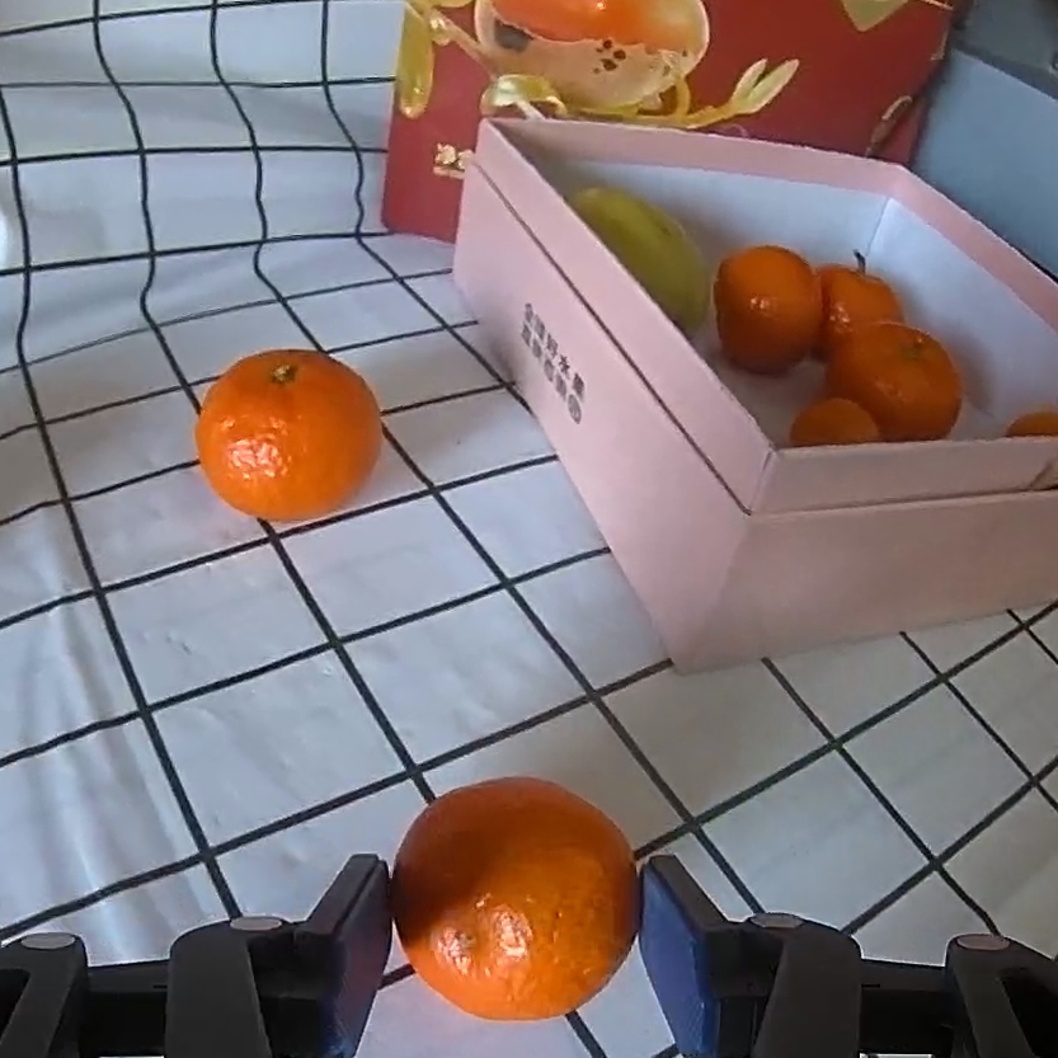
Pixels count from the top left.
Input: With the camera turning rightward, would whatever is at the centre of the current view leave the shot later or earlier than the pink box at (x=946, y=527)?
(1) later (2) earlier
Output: 2
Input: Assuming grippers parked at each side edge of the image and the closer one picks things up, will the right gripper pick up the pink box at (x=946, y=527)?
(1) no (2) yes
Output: 2
